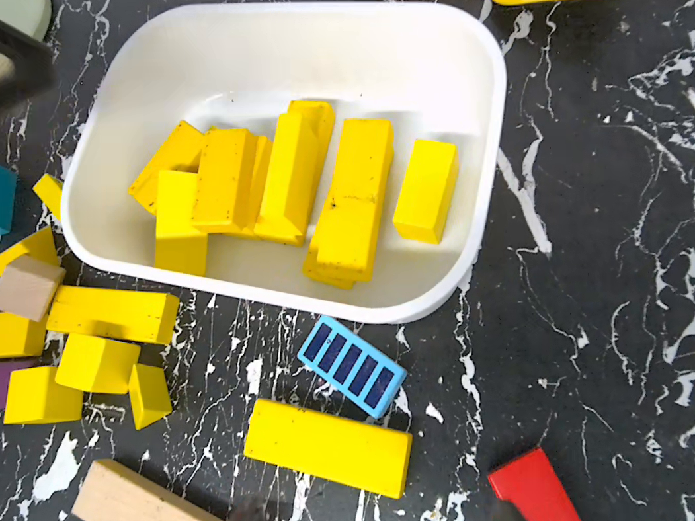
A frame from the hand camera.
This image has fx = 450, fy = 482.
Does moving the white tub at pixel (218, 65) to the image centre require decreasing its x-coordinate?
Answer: no
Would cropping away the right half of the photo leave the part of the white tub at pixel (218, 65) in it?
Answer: yes
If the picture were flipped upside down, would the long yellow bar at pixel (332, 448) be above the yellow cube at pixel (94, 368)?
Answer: yes
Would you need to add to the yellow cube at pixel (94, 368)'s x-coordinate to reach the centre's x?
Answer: yes
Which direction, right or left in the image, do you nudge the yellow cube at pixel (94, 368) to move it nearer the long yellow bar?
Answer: right
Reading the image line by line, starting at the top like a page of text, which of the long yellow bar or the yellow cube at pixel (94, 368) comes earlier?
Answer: the yellow cube
